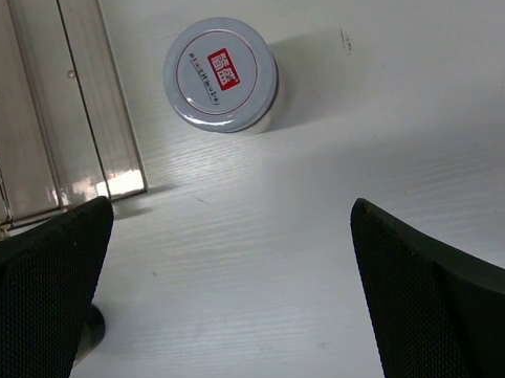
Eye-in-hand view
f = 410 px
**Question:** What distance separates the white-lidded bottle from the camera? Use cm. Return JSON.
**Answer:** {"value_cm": 21.8}

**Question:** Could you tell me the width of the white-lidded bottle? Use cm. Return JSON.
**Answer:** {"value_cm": 6.2}

